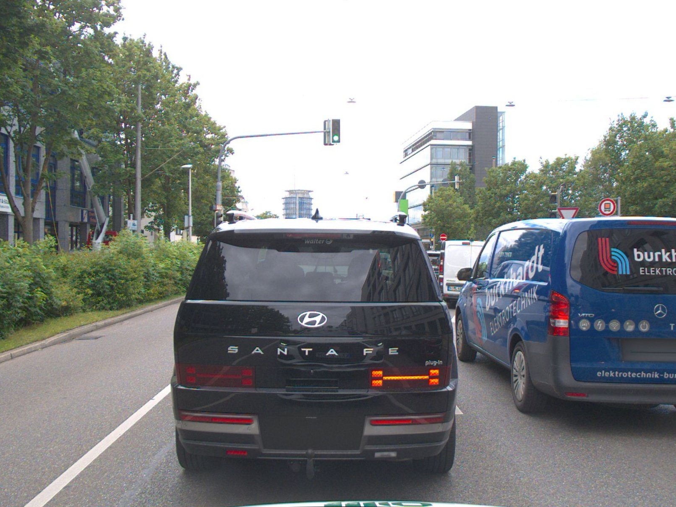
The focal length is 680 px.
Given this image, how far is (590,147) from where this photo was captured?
2408 inches

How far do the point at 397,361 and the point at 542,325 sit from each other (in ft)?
9.47

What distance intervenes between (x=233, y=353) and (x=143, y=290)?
1498 centimetres

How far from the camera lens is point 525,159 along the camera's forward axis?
63.8 metres

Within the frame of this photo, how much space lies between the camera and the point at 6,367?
9707 mm

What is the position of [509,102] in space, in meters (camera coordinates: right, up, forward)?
(9.72, 8.17, 38.58)

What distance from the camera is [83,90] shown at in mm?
25316

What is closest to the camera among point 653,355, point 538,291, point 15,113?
point 653,355

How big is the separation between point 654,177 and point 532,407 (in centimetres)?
4462

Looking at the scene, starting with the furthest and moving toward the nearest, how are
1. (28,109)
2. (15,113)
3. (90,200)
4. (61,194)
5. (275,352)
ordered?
(90,200), (61,194), (15,113), (28,109), (275,352)

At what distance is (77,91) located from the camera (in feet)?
96.4

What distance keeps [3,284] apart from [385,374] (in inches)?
367

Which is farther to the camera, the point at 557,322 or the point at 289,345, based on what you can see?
the point at 557,322

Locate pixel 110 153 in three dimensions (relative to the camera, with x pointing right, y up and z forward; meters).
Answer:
(-12.72, 5.35, 38.14)

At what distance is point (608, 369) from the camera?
18.6ft

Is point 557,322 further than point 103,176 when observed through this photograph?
No

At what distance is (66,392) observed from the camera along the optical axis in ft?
25.4

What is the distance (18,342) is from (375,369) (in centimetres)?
943

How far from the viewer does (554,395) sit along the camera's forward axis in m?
6.22

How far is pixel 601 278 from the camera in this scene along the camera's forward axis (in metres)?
5.71

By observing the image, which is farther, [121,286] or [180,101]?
[180,101]

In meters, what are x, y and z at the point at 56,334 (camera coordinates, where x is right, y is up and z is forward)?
(-5.12, -1.41, 12.46)

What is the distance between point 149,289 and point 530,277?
14.2 metres
